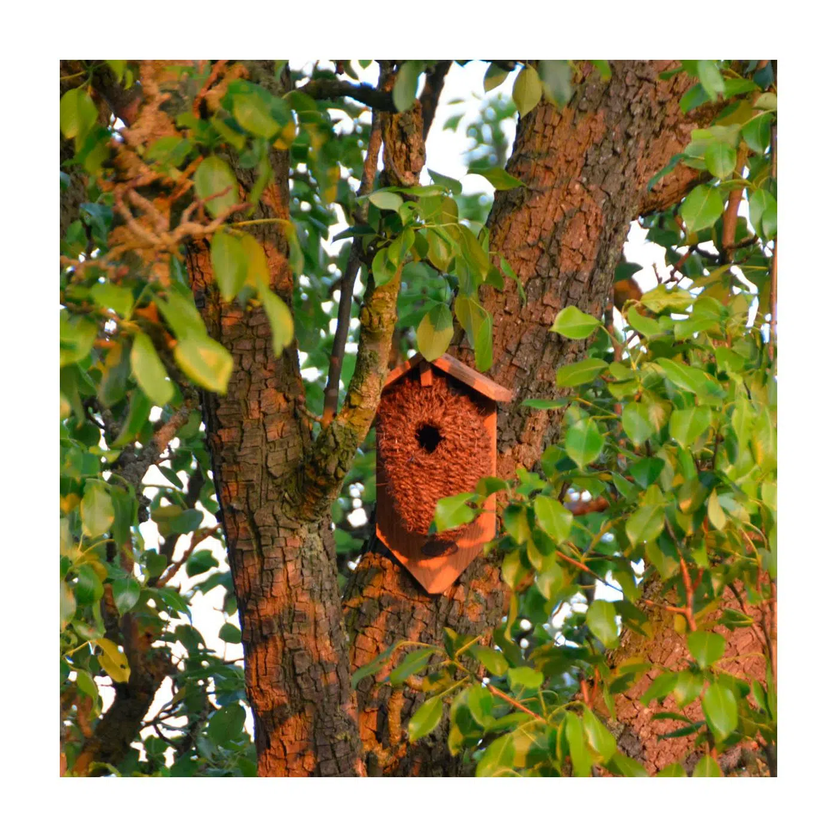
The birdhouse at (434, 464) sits 2.0 m from the camera.
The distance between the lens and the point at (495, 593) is 2.1 m.
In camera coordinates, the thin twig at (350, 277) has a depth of 2.0 m.
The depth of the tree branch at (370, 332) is 1.9 m.
